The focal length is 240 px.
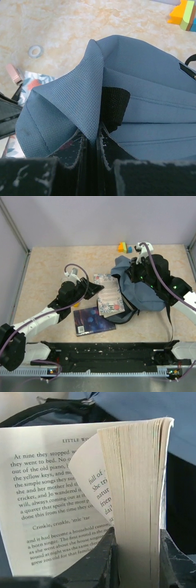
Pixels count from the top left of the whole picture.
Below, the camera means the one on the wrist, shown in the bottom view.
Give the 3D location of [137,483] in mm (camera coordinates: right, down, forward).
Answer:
(17, -3, 105)

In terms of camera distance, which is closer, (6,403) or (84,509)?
(84,509)

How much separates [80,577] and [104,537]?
1.91 inches

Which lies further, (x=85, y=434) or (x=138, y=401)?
(x=138, y=401)

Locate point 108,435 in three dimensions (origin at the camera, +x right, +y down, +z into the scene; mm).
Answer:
(5, -23, 107)

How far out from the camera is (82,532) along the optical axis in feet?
0.515

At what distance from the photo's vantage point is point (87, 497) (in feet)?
0.499

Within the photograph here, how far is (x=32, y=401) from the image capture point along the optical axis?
349 mm

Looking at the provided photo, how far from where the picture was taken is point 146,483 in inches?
4.08

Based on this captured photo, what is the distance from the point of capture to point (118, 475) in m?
0.108

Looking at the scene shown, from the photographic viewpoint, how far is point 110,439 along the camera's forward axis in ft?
0.350

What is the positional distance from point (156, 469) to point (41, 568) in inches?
3.82

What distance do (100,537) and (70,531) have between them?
0.020 metres

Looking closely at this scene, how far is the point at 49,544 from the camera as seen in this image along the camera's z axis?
0.153m

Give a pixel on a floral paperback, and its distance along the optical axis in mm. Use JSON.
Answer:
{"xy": [138, 482], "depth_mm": 105}

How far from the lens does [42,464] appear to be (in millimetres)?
142

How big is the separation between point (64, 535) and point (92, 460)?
0.162ft

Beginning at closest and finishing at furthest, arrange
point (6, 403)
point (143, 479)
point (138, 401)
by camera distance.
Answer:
point (143, 479), point (138, 401), point (6, 403)
